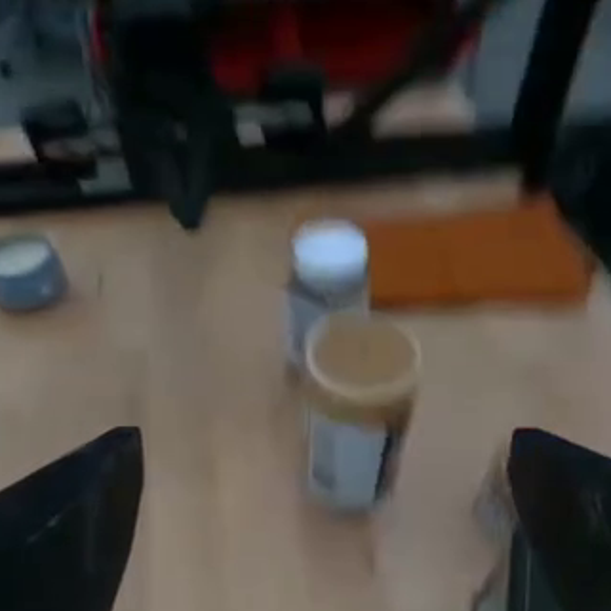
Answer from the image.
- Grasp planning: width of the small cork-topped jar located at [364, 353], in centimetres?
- The small cork-topped jar located at [364, 353]: about 5.1 centimetres.
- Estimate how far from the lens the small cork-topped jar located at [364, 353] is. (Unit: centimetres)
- Its depth is about 31.3 centimetres.
